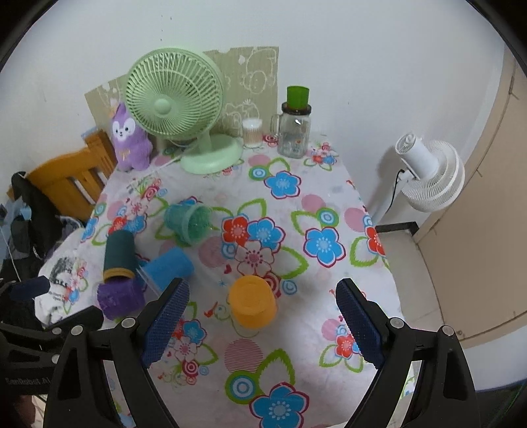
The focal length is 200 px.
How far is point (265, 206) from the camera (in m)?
0.42
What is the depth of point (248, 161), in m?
0.51
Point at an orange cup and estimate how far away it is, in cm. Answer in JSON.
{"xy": [252, 305], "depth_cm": 22.9}
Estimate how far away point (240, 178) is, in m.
0.47
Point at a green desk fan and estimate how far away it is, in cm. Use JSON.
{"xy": [184, 109], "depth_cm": 30.5}
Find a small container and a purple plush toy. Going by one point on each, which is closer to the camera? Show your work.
Small container: at (252, 132), depth ≈ 50.9 cm
Purple plush toy: at (129, 139), depth ≈ 44.3 cm
Depths: 44.3 < 50.9
Closer to the camera: purple plush toy
